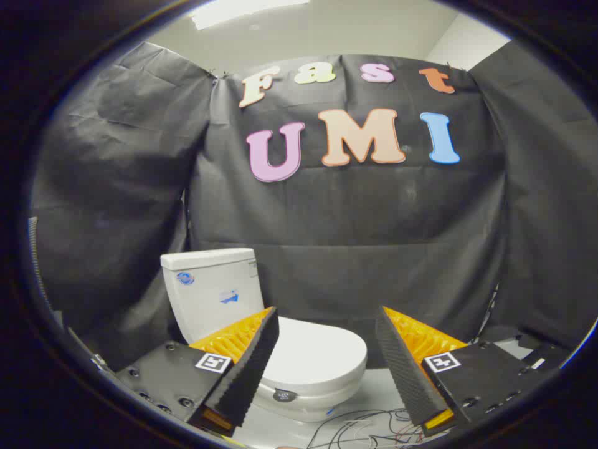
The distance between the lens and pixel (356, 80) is 718 millimetres.
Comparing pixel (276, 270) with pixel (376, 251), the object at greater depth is pixel (276, 270).
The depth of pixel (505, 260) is 493 millimetres.
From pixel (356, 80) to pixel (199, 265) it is 1086 millimetres.
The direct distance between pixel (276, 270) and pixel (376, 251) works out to 432 millimetres.
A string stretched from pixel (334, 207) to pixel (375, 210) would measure 160 millimetres.
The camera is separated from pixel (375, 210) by 730 millimetres.
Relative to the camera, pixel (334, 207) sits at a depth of 783 millimetres.
